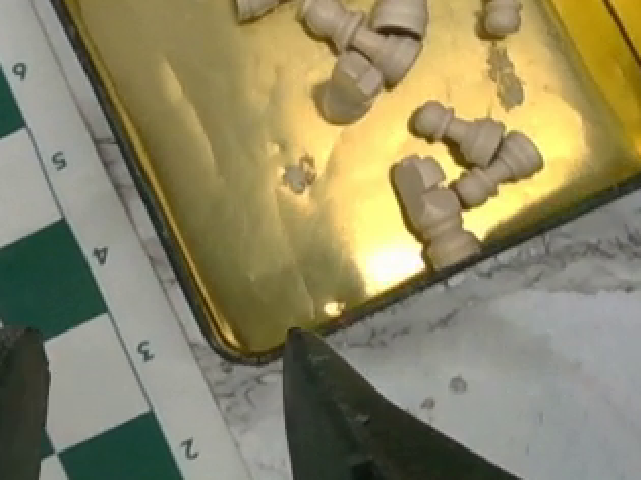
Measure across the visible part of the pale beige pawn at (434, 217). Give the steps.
True size ≈ 3.8 cm
Endpoints: (405, 158), (458, 264)
Size in the image = sqrt((458 - 405)^2 + (264 - 158)^2) = 119 px
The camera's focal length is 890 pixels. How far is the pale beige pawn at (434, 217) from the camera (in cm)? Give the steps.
Distance from the camera = focal length * true size / size in the image = 890 * 3.8 / 119 = 28.4 cm
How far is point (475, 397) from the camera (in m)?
0.300
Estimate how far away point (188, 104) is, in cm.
31.2
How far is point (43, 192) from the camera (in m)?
0.316
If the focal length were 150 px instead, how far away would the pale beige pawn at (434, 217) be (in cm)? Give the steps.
Distance from the camera = focal length * true size / size in the image = 150 * 3.8 / 119 = 4.8 cm
